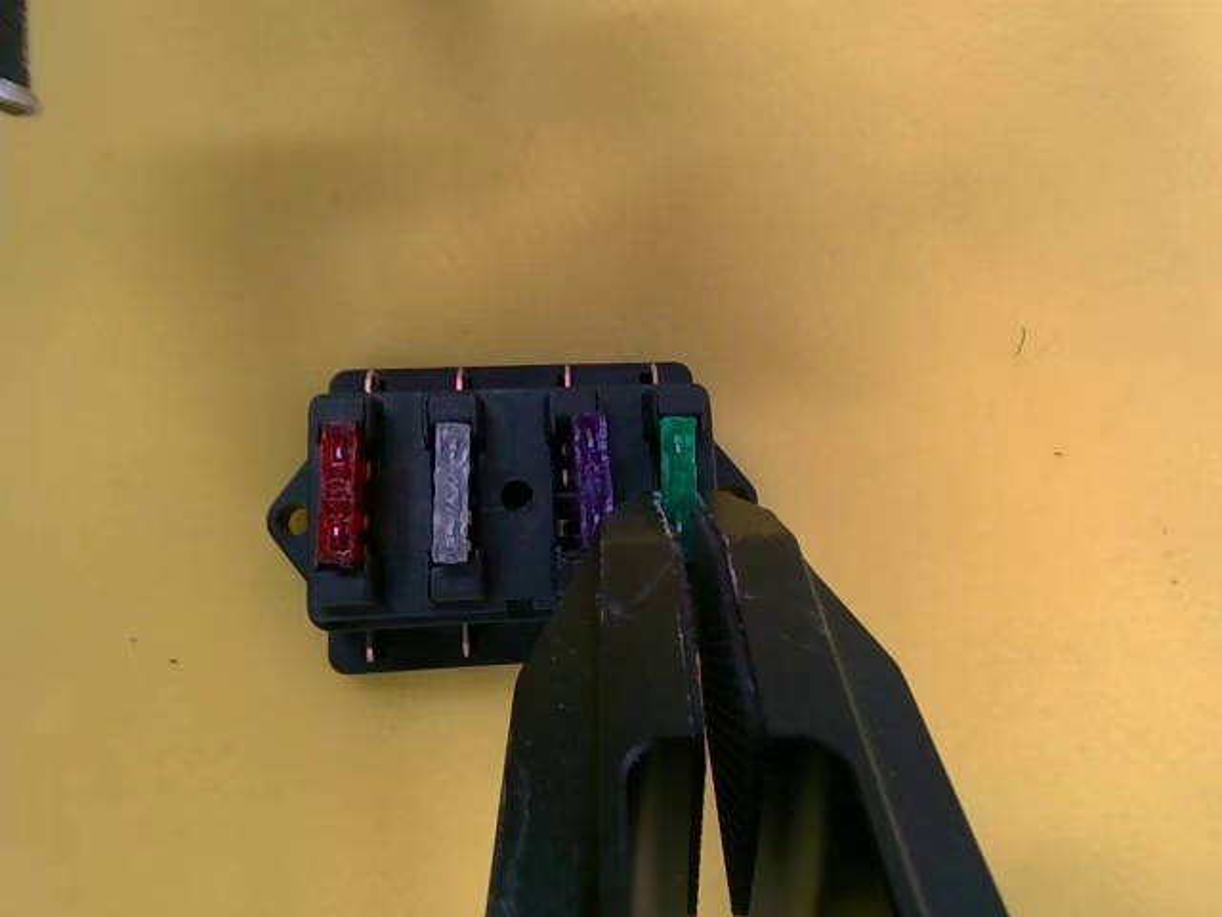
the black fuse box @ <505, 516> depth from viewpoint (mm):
117
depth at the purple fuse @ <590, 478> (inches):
5
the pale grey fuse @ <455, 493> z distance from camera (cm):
11
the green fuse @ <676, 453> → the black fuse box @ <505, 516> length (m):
0.03
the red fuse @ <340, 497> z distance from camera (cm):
11
